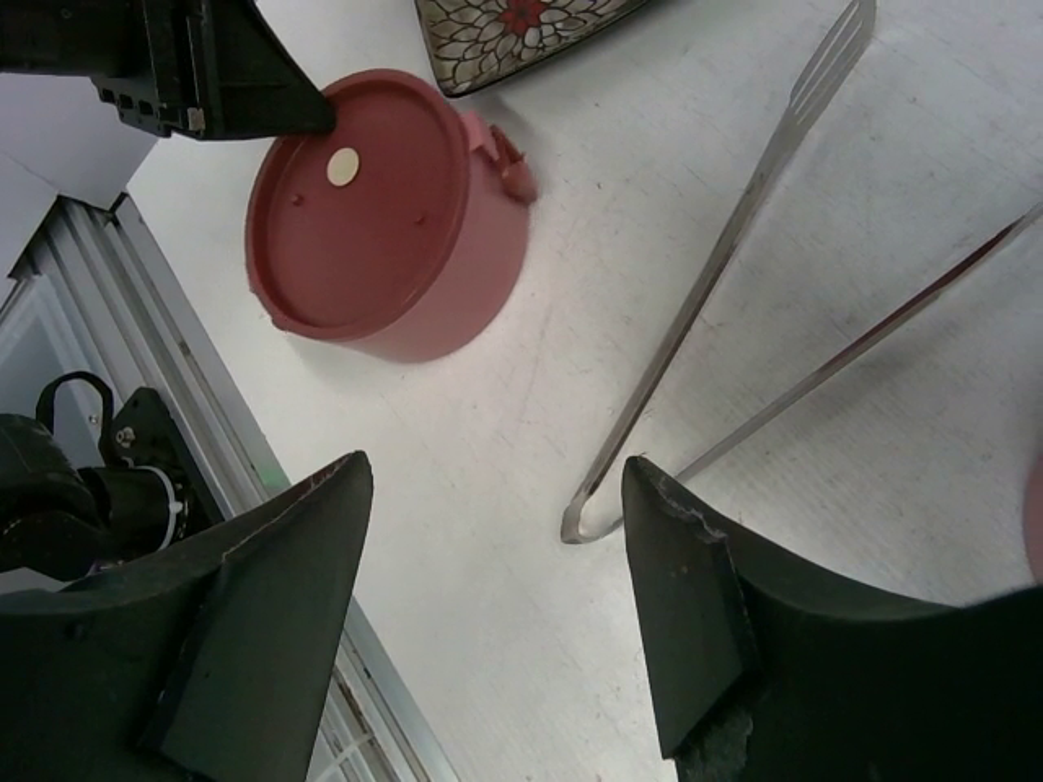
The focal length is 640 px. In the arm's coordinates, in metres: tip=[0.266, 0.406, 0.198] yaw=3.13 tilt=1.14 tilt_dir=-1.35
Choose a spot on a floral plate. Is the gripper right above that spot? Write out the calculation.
Floral plate: at (483, 41)
Going straight down, the gripper lands at: (672, 503)
Error right in the picture ≈ -0.095 m
Error up in the picture ≈ 0.268 m
Picture right, in the arm's axes = (cos(yaw), sin(yaw)) = (cos(3.13), sin(3.13)) = (-1.000, 0.012)
Picture up, in the arm's axes = (-sin(yaw), cos(yaw)) = (-0.012, -1.000)
Move = error right · picture right + error up · picture up = -0.095 · (-1.000, 0.012) + 0.268 · (-0.012, -1.000) = (0.092, -0.269) m
New position = tip + move = (0.266, 0.406) + (0.092, -0.269) = (0.358, 0.137) m
Length of the move = √(0.092² + (-0.269)²) = 0.284 m
Lined up (within 0.02 m)? 0.284 ≥ 0.02, so no
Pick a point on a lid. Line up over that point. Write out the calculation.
Lid: at (356, 207)
Going straight down, the gripper lands at: (672, 503)
Error right in the picture ≈ -0.144 m
Error up in the picture ≈ 0.151 m
Picture right, in the arm's axes = (cos(yaw), sin(yaw)) = (cos(3.13), sin(3.13)) = (-1.000, 0.012)
Picture up, in the arm's axes = (-sin(yaw), cos(yaw)) = (-0.012, -1.000)
Move = error right · picture right + error up · picture up = -0.144 · (-1.000, 0.012) + 0.151 · (-0.012, -1.000) = (0.142, -0.153) m
New position = tip + move = (0.266, 0.406) + (0.142, -0.153) = (0.408, 0.253) m
Length of the move = √(0.142² + (-0.153)²) = 0.209 m
Lined up before moving (within 0.02 m)? 0.209 ≥ 0.02, so no
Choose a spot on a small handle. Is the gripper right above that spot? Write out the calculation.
Small handle: at (486, 139)
Going straight down, the gripper lands at: (672, 503)
Error right in the picture ≈ -0.068 m
Error up in the picture ≈ 0.172 m
Picture right, in the arm's axes = (cos(yaw), sin(yaw)) = (cos(3.13), sin(3.13)) = (-1.000, 0.012)
Picture up, in the arm's axes = (-sin(yaw), cos(yaw)) = (-0.012, -1.000)
Move = error right · picture right + error up · picture up = -0.068 · (-1.000, 0.012) + 0.172 · (-0.012, -1.000) = (0.066, -0.173) m
New position = tip + move = (0.266, 0.406) + (0.066, -0.173) = (0.332, 0.233) m
Length of the move = √(0.066² + (-0.173)²) = 0.185 m
Lined up (within 0.02 m)? 0.185 ≥ 0.02, so no
